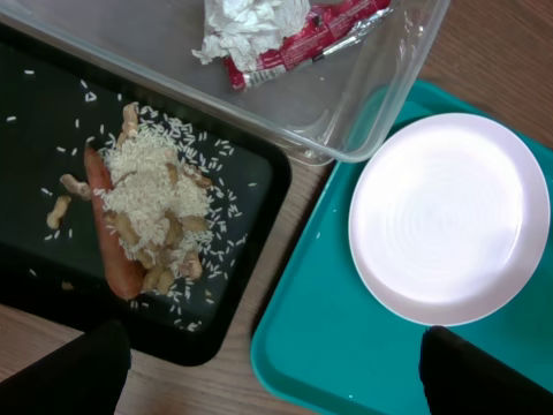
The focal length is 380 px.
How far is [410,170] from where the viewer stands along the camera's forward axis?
0.330 metres

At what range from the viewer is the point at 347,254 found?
0.338m

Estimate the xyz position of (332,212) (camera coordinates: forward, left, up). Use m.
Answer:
(0.332, -0.049, -0.005)

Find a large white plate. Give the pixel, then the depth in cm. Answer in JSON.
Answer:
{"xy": [448, 219], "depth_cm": 34.1}

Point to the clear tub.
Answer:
[369,110]

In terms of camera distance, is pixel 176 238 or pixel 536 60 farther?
pixel 536 60

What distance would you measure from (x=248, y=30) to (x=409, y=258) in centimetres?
23.5

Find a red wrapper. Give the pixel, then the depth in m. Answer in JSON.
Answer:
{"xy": [298, 46], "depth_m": 0.289}

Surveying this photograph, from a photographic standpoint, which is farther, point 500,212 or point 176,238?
point 500,212

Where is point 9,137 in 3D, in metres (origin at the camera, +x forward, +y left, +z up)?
(0.295, 0.212, 0.055)

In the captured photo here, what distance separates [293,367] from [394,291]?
116 millimetres

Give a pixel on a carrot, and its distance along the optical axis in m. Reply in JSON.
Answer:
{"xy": [114, 259], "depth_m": 0.290}

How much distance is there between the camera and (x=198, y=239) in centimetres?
31.8

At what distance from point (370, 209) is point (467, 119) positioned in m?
0.111

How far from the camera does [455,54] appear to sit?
0.331 metres

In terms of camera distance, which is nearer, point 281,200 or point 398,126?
point 281,200

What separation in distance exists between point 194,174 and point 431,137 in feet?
0.678

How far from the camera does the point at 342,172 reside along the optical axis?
0.325 m

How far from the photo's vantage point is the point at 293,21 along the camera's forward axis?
280 millimetres

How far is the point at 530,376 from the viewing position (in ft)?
1.224

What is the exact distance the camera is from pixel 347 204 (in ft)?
1.090
